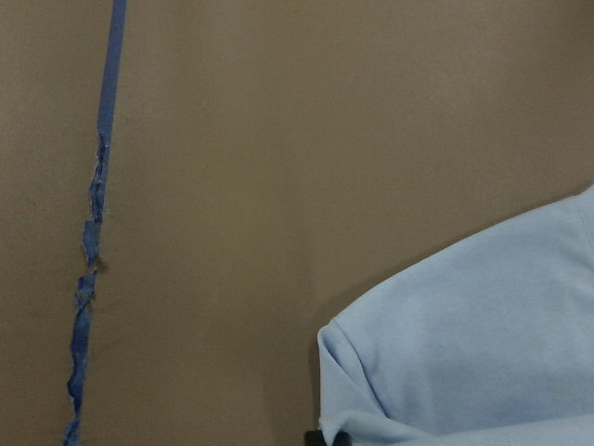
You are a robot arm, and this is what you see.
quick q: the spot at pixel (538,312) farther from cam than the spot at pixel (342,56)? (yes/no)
no
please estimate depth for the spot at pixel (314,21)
~28.6 centimetres
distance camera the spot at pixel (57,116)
~27.5 centimetres
